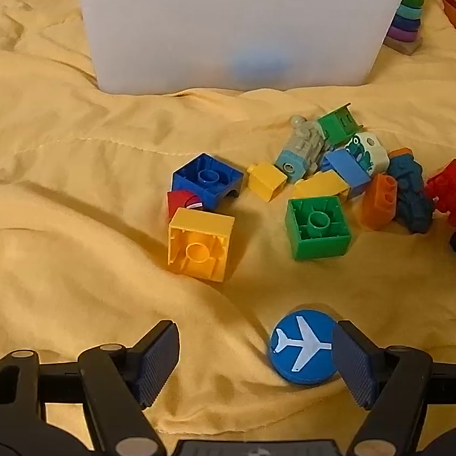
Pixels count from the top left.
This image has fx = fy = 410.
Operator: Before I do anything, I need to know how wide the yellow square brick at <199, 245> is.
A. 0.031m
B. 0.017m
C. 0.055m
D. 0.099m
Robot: A. 0.031m
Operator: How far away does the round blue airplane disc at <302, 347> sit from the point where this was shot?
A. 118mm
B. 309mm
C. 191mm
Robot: C. 191mm
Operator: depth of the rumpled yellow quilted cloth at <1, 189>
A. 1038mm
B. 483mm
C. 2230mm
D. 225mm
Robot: D. 225mm
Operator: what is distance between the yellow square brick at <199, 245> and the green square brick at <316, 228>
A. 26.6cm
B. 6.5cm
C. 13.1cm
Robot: B. 6.5cm
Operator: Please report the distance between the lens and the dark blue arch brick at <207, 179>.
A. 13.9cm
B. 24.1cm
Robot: B. 24.1cm
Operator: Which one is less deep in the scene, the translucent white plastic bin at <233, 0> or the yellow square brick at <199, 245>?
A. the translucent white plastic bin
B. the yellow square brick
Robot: B. the yellow square brick
